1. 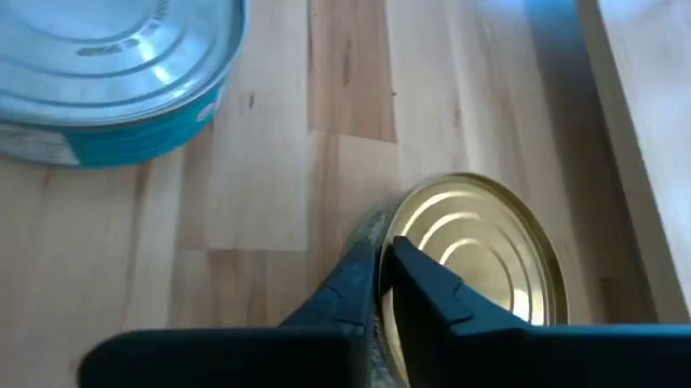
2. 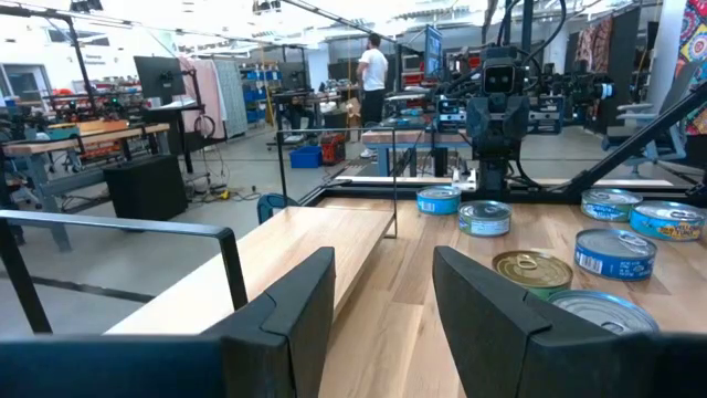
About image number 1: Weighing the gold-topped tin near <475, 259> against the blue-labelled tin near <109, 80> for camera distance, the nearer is the blue-labelled tin.
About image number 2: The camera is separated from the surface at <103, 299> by two hundred eleven centimetres.
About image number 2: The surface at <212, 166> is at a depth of four hundred ninety-four centimetres.
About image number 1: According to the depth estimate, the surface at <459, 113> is fourteen centimetres from the camera.
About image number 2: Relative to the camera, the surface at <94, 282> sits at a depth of two hundred thirty-one centimetres.
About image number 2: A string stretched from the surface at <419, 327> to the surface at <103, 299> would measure two hundred thirty-eight centimetres.
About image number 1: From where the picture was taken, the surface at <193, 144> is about nine centimetres away.
